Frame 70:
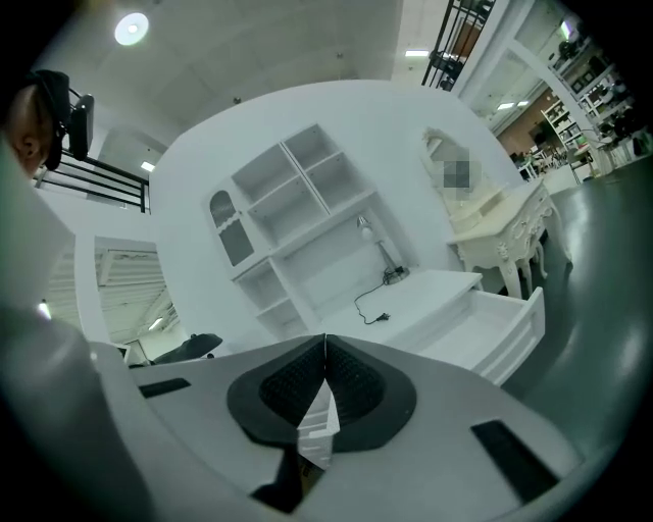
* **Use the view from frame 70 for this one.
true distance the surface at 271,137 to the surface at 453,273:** 159.9 cm
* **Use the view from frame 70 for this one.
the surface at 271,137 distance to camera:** 109.1 cm
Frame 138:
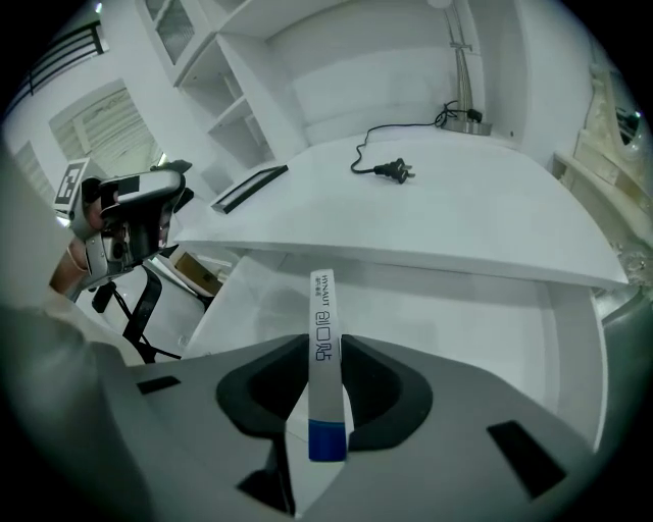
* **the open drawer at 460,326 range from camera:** 15.5 cm
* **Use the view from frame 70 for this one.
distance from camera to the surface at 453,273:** 50.2 cm
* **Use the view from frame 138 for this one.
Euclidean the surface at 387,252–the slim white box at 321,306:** 6.7 cm
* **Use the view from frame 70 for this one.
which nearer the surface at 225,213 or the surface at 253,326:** The surface at 225,213
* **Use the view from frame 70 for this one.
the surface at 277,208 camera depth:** 101.9 cm
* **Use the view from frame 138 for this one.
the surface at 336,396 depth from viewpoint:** 8.1 cm
